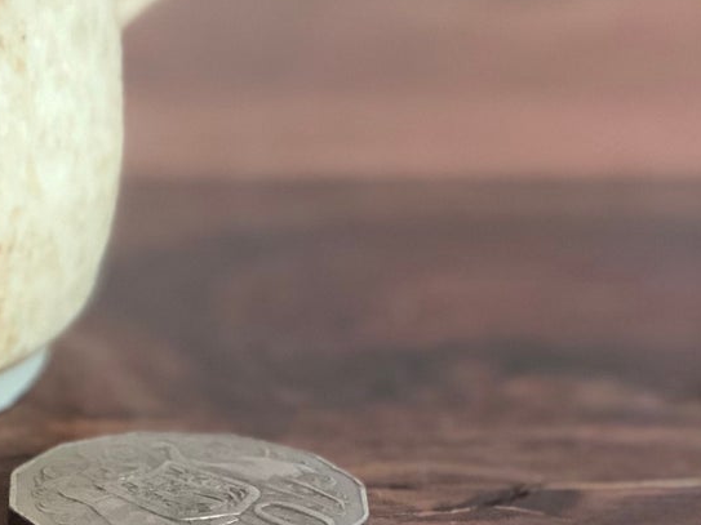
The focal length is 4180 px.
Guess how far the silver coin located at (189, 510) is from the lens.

39.3cm

